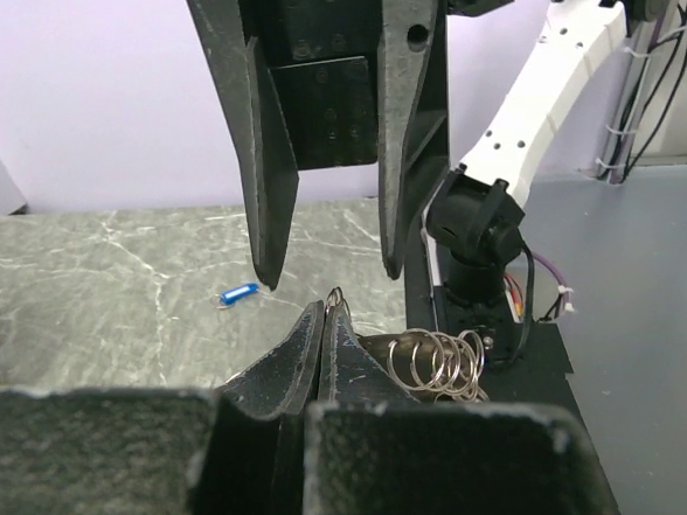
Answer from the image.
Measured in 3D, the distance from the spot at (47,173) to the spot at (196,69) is 35.6cm.
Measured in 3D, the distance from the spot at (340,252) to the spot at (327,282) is 6.0cm.
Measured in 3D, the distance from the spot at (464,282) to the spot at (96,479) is 48.3cm.
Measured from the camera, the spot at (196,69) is 67.2cm away.
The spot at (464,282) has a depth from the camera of 49.0cm.
